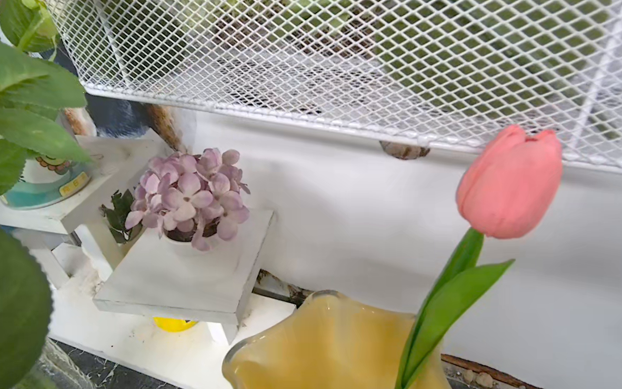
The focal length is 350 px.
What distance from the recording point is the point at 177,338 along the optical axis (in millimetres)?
468

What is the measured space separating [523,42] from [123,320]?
0.550m

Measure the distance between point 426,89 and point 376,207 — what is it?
21.4 cm

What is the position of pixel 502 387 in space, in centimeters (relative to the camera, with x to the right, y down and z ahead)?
(23.5, 22.1, 40.3)

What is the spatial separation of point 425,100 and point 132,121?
43.0 centimetres

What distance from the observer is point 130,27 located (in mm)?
242

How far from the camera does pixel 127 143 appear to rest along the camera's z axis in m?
0.446

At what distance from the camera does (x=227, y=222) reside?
0.998 feet

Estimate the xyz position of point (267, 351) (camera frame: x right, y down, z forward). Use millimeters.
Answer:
(-28, 95, 218)

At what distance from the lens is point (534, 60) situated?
0.156 m

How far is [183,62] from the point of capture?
0.802 feet

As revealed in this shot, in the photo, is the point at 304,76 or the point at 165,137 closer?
the point at 304,76

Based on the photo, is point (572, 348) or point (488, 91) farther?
point (572, 348)

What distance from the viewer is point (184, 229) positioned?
0.296m

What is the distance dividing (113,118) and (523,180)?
20.37 inches

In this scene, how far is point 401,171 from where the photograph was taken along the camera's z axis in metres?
0.358

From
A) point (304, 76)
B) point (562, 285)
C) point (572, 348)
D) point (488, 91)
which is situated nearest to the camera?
point (488, 91)

